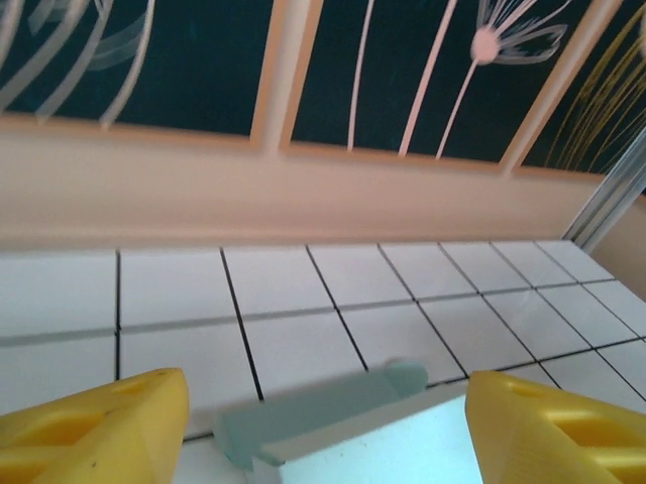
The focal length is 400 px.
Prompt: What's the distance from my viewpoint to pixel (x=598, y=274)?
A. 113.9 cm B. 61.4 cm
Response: B. 61.4 cm

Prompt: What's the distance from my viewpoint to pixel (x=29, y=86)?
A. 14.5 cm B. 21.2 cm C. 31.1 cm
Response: C. 31.1 cm

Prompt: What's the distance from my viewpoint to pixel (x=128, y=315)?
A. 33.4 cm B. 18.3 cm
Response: A. 33.4 cm

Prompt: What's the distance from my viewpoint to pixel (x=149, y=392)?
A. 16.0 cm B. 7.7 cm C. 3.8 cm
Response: B. 7.7 cm

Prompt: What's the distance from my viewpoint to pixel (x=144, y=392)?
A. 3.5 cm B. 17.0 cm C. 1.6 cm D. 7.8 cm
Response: D. 7.8 cm

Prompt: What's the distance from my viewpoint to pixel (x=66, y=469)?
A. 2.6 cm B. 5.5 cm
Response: B. 5.5 cm

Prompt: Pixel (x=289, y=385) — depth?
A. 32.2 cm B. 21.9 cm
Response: A. 32.2 cm

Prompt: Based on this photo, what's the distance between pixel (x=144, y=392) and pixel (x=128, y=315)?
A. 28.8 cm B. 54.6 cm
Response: A. 28.8 cm

